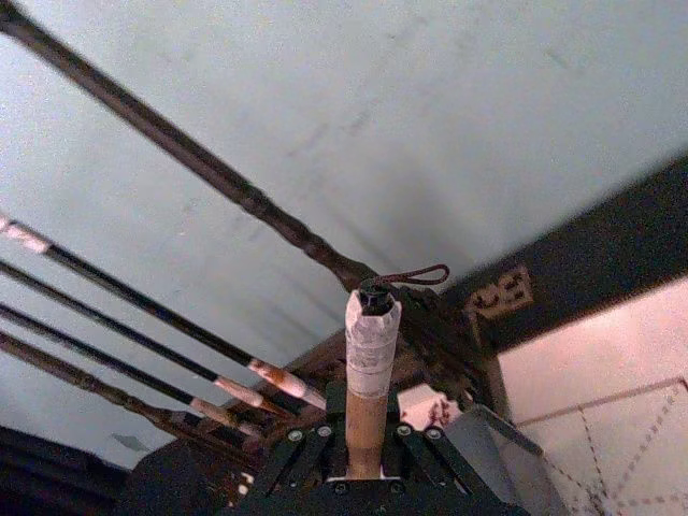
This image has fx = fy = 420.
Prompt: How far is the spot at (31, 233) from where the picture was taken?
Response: Somewhere near 8.8 in.

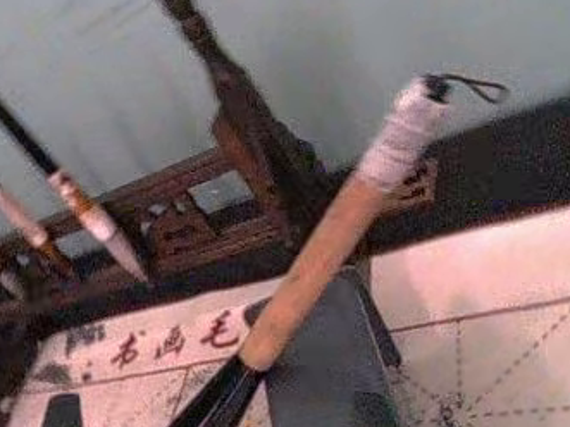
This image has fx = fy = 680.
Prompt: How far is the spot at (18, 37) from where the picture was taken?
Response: Somewhere near 16.7 in.

